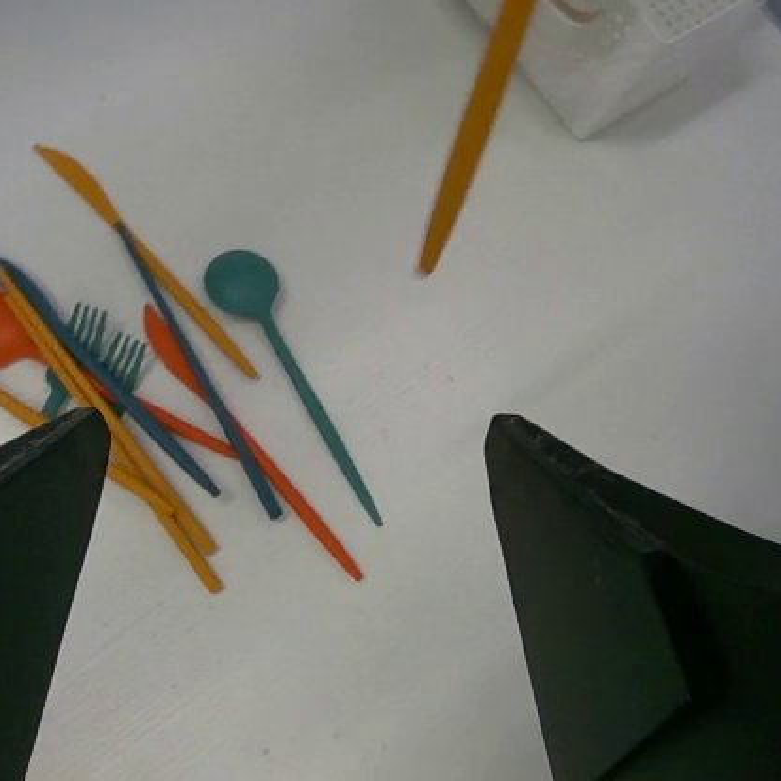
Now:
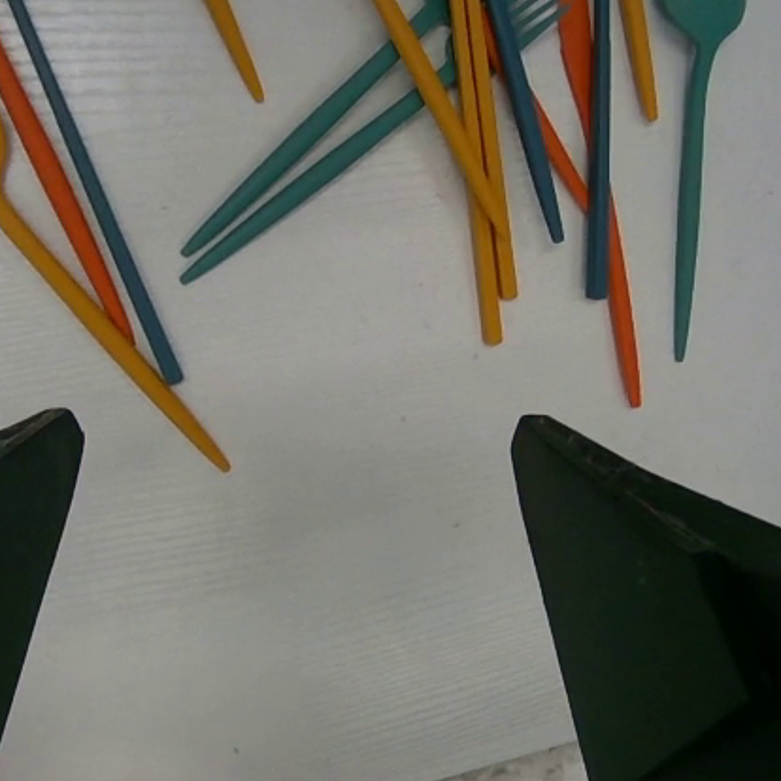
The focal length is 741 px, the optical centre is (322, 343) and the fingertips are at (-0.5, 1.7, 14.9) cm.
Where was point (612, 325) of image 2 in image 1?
[308, 528]
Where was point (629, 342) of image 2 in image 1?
[327, 535]
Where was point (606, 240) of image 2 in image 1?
[263, 470]
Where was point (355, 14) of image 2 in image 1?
[2, 423]
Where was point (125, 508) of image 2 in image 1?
out of view
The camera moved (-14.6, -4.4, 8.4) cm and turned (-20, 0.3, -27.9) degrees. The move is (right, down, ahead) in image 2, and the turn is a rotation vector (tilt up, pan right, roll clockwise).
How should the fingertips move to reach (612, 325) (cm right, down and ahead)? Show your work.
Same point in image 1: (308, 528)
Lens distortion: small
Corrected for the turn = (308, 528) rotated by (20, -0.3, 27.9) degrees = (283, 247)
Disparity in x = 283 - 612 = -329 px
Pixels from centre = 283 - 322 = -39 px
Depth = (focal length * move right - pixels from centre * move ahead) / disparity = (741 * (-14.6) - (-39) * 8.4) / (-329) = (-10818.6 - (-327.6)) / (-329) = -10491 / (-329) = 31.9 cm
Right of the camera = (x - centre x) * depth / focal length = (612 - 322) * 31.9 / 741 = 12.5 cm
Down from the camera = (y - centre y) * depth / focal length = (325 - 343) * 31.9 / 741 = -0.8 cm
Offset = (right, down, depth) - fingertips = (12.5, -0.8, 31.9) - (-0.5, 1.7, 14.9) = (13.0, -2.5, 17.0) cm
Between the fingers? no
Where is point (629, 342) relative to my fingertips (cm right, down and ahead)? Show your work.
Same point in image 1: (327, 535)
Lens distortion: small
Corrected for the turn = (327, 535) rotated by (20, -0.3, 27.9) degrees = (296, 262)
Disparity in x = 296 - 629 = -333 px
Pixels from centre = 296 - 322 = -26 px
Depth = (focal length * move right - pixels from centre * move ahead) / disparity = (741 * (-14.6) - (-26) * 8.4) / (-333) = (-10818.6 - (-218.4)) / (-333) = -10600.2 / (-333) = 31.8 cm
Right of the camera = (x - centre x) * depth / focal length = (629 - 322) * 31.8 / 741 = 13.2 cm
Down from the camera = (y - centre y) * depth / focal length = (342 - 343) * 31.8 / 741 = 0.0 cm
Offset = (right, down, depth) - fingertips = (13.2, 0.0, 31.8) - (-0.5, 1.7, 14.9) = (13.7, -1.7, 16.9) cm
Between the fingers? no
